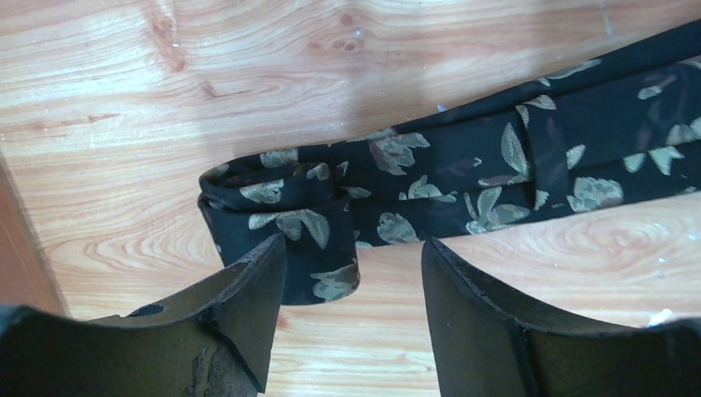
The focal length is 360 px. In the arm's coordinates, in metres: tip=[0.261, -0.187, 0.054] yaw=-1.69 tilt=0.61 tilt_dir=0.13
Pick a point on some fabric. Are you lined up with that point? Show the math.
Fabric: at (578, 144)
Going straight down, the gripper lands at: (358, 231)
Gap right in the image ≈ 0.089 m
Gap up in the image ≈ 0.042 m
Image right, in the arm's axes = (cos(yaw), sin(yaw)) = (cos(-1.69), sin(-1.69)) = (-0.119, -0.993)
Image up, in the arm's axes = (-sin(yaw), cos(yaw)) = (0.993, -0.119)
Move = gap right × image right + gap up × image up = 0.089 × (-0.119, -0.993) + 0.042 × (0.993, -0.119) = (0.031, -0.093) m
New position = tip + move = (0.261, -0.187) + (0.031, -0.093) = (0.292, -0.280) m
Length of the move = √(0.031² + (-0.093)²) = 0.098 m
Lined up (within 0.02 m)? 0.098 ≥ 0.02, so no
